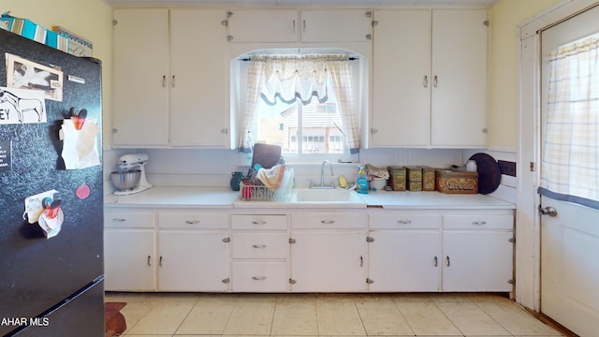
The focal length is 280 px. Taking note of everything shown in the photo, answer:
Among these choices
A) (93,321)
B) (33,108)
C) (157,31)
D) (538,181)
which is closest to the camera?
(33,108)

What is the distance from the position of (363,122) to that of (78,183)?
2275mm

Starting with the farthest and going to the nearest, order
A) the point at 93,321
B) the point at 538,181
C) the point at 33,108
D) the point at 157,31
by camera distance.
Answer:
the point at 157,31
the point at 538,181
the point at 93,321
the point at 33,108

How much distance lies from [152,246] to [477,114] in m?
2.97

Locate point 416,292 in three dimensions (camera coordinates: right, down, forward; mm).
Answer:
(973, 1028, 2322)

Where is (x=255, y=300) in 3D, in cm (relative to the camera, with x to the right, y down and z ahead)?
(-36, 106, 226)

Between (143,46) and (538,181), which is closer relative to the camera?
(538,181)

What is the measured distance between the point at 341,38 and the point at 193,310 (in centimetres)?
253

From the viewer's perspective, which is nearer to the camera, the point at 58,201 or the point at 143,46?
the point at 58,201

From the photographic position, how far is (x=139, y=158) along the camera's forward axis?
101 inches

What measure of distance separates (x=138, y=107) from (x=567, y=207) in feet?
11.1

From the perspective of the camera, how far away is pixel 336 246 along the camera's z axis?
2.21 meters

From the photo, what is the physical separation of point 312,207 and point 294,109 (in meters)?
1.15

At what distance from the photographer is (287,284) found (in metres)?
2.22

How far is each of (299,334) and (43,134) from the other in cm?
175

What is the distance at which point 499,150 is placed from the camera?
2.39 metres

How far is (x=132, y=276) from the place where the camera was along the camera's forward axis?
2.22 meters

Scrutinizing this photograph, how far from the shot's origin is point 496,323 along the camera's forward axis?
6.49ft

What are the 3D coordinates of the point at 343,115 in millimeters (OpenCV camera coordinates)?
(435, -517, 2740)

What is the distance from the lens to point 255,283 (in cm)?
222

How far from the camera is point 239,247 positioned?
220 cm

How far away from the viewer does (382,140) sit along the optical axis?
8.31 feet
